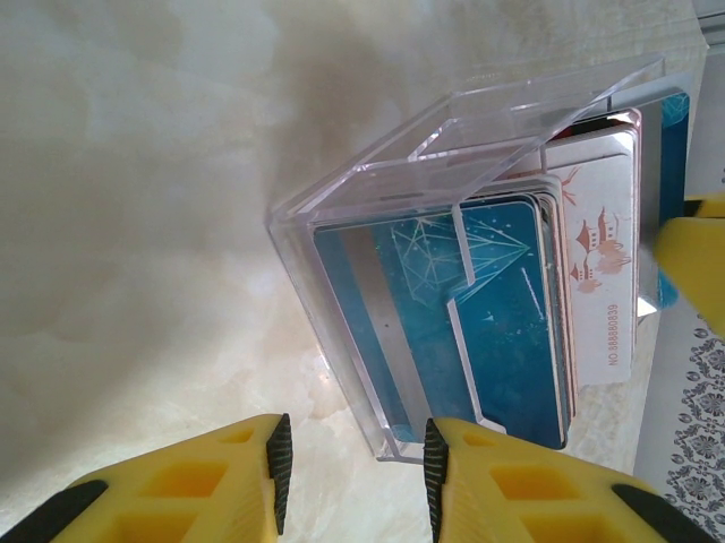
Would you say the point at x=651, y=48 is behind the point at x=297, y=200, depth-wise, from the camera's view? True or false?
True.
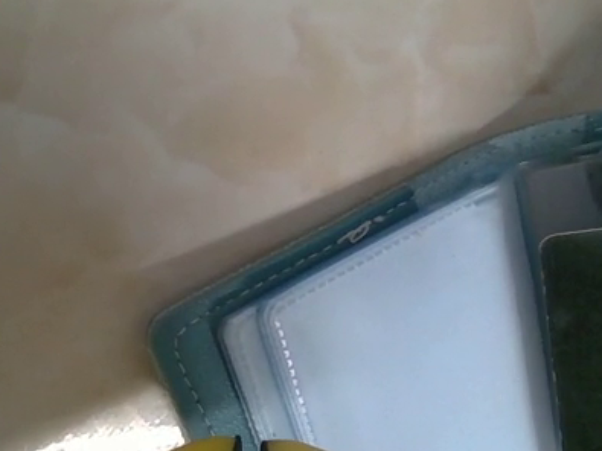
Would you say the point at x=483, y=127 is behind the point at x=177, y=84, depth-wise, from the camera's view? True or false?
True.
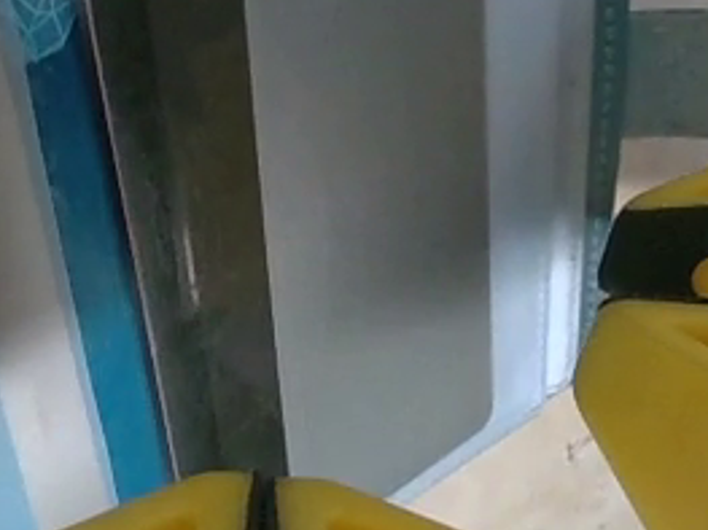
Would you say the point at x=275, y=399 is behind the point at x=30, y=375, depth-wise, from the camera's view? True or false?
True.
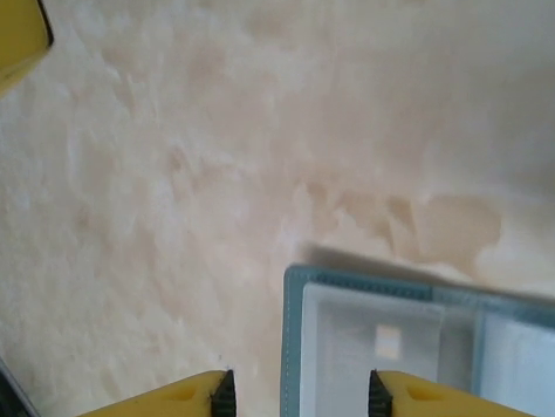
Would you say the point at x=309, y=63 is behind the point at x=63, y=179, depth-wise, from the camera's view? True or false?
False.
